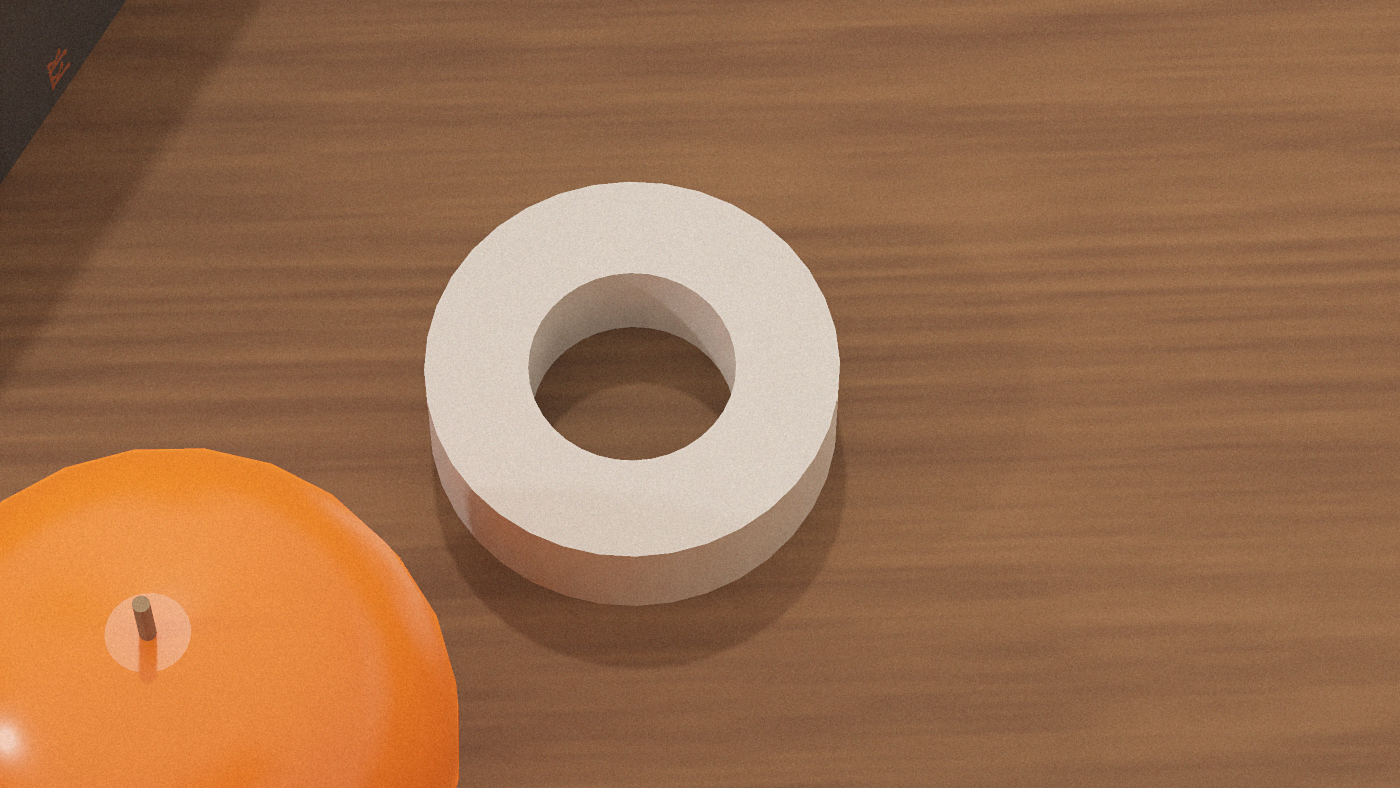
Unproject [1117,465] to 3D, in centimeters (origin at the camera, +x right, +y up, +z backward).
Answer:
(6.5, -1.1, -83.9)

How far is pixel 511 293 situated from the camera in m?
0.830

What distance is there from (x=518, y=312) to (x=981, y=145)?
0.085 meters

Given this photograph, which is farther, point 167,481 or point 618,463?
point 618,463

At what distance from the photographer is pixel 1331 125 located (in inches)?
34.04

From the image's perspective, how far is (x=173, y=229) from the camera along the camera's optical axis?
85.6 cm

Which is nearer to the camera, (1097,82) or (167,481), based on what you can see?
(167,481)

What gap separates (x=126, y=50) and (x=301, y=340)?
0.060 meters

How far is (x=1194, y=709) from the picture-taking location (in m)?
0.821

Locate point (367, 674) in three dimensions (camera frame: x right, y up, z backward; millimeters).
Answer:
(-47, -39, -751)

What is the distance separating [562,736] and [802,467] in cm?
5.5

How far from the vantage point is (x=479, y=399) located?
2.698ft

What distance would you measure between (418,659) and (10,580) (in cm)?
5.9

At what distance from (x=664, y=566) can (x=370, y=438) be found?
2.20 inches

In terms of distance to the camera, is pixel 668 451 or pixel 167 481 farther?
pixel 668 451

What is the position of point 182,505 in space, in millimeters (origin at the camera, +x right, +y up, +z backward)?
(-73, -16, -756)

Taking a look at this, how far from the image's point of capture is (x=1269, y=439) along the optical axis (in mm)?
841

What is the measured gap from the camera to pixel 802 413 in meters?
0.821

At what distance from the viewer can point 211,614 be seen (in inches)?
29.32

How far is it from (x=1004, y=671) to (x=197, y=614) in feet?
0.464

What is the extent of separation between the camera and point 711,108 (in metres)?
0.866
